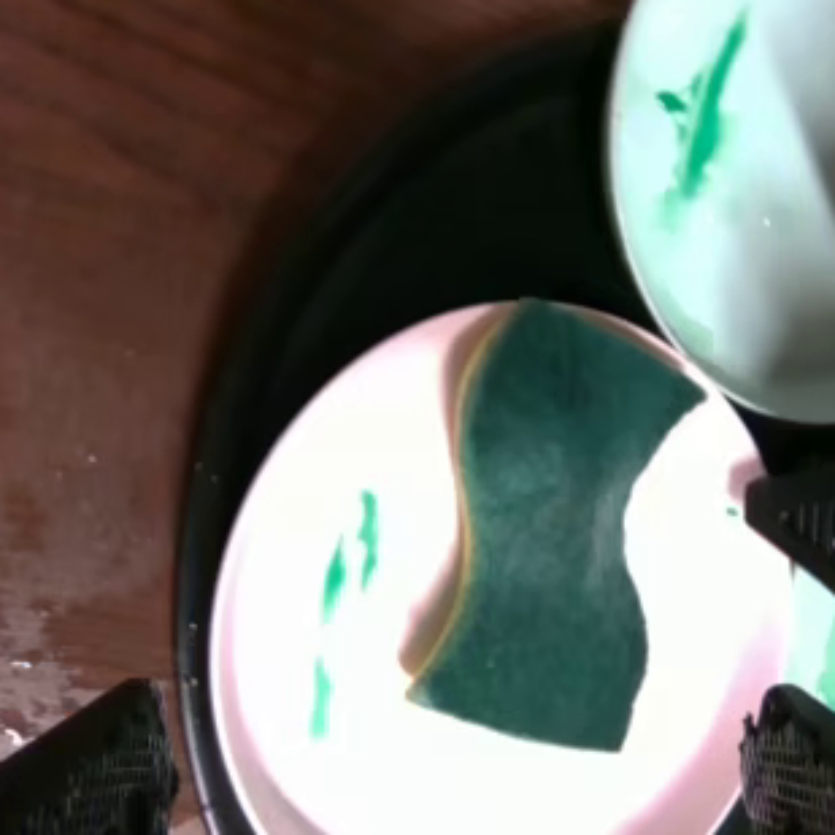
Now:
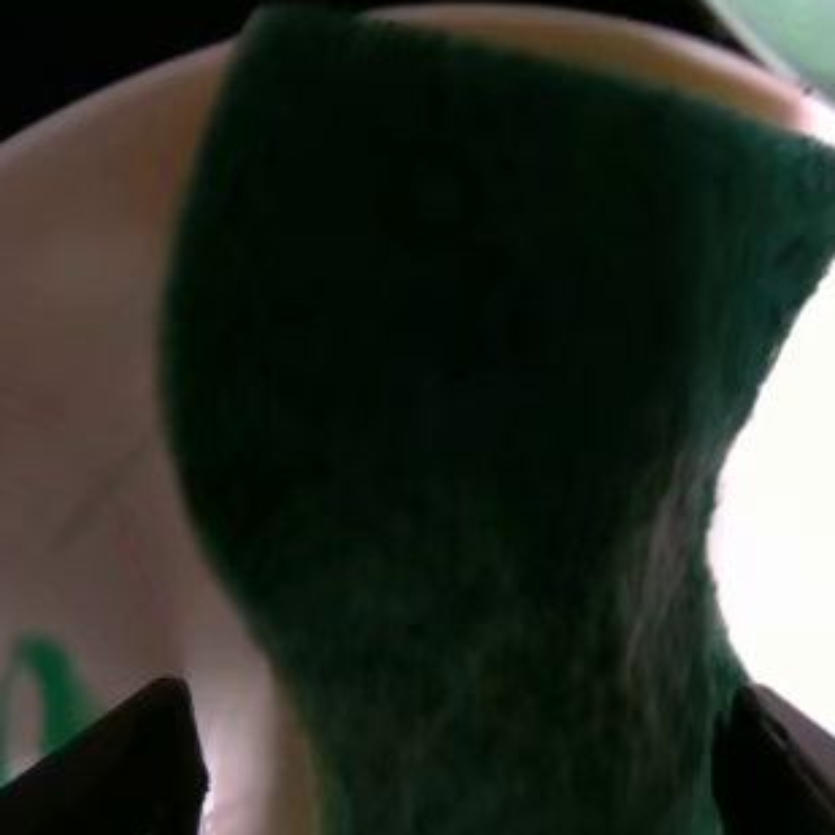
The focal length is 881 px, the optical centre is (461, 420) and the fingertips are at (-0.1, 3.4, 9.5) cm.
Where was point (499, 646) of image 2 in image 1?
[557, 505]
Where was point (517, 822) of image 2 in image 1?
[549, 571]
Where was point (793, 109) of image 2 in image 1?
[680, 365]
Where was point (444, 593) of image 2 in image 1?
[542, 484]
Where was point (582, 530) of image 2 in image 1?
[585, 482]
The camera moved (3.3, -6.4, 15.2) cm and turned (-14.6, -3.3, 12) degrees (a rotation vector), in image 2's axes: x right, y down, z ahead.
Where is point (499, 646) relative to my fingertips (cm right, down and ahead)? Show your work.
Same point in image 1: (557, 505)
Lens distortion: small
With the camera's turn undone = (557, 505) rotated by (14.6, 3.3, -12) degrees = (602, 253)
Parallax in y = 253 - 646 = -393 px
Pixels from centre = 253 - 420 = -167 px
Depth = (focal length * move down - pixels from centre * move ahead) / parallax = (881 * (-6.4) - (-167) * 15.2) / (-393) = (-5638.4 - (-2538.4)) / (-393) = -3100 / (-393) = 7.9 cm
Right of the camera = (x - centre x) * depth / focal length = (499 - 461) * 7.9 / 881 = 0.3 cm
Down from the camera = (y - centre y) * depth / focal length = (646 - 420) * 7.9 / 881 = 2.0 cm
Offset = (right, down, depth) - fingertips = (0.3, 2.0, 7.9) - (-0.1, 3.4, 9.5) = (0.4, -1.4, -1.6) cm
Between the fingers? no
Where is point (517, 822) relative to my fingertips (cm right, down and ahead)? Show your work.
Same point in image 1: (549, 571)
Lens distortion: small
With the camera's turn undone = (549, 571) rotated by (14.6, 3.3, -12) degrees = (606, 320)
Parallax in y = 320 - 822 = -502 px
Pixels from centre = 320 - 420 = -100 px
Depth = (focal length * move down - pixels from centre * move ahead) / parallax = (881 * (-6.4) - (-100) * 15.2) / (-502) = (-5638.4 - (-1520)) / (-502) = -4118.4 / (-502) = 8.2 cm
Right of the camera = (x - centre x) * depth / focal length = (517 - 461) * 8.2 / 881 = 0.5 cm
Down from the camera = (y - centre y) * depth / focal length = (822 - 420) * 8.2 / 881 = 3.7 cm
Offset = (right, down, depth) - fingertips = (0.5, 3.7, 8.2) - (-0.1, 3.4, 9.5) = (0.6, 0.3, -1.3) cm
Between the fingers? yes
